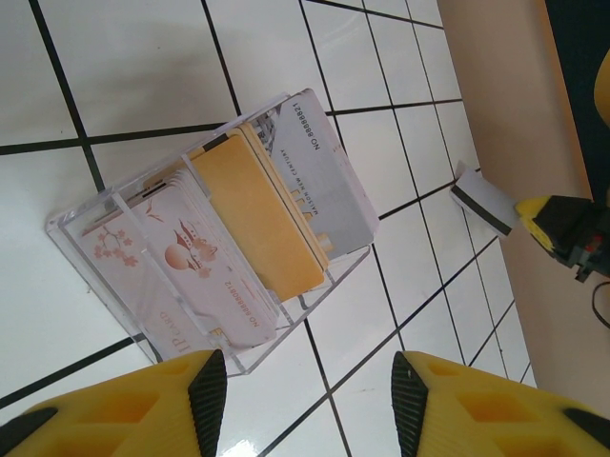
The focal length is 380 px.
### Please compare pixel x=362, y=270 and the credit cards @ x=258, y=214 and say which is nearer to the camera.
the credit cards @ x=258, y=214

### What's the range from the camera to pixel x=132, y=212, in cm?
16.1 cm

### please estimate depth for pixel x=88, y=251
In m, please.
0.169 m

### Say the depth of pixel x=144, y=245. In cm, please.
16.4 cm

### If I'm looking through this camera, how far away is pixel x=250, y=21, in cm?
27.0 cm

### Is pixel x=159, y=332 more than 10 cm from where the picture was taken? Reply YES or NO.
YES

